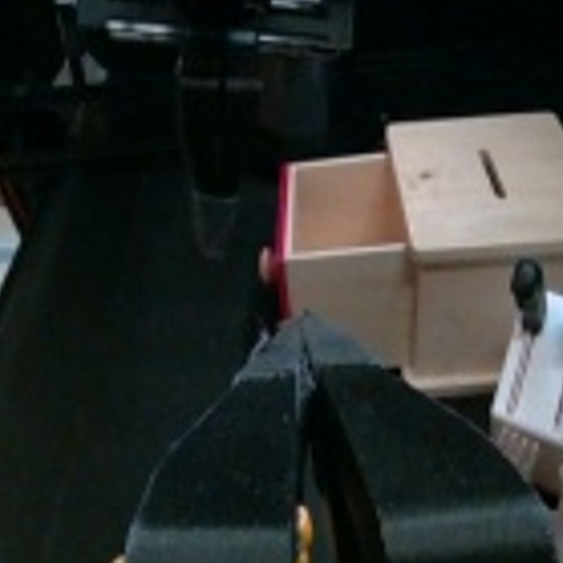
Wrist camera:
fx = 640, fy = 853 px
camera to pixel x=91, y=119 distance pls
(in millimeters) 899 millimeters
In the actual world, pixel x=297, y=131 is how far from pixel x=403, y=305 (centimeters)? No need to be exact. 31 centimeters
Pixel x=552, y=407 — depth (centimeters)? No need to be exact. 35 centimeters
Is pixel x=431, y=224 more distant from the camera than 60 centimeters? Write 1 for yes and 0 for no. 0
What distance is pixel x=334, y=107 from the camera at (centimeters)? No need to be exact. 82 centimeters
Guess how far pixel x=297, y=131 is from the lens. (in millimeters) 750 millimeters
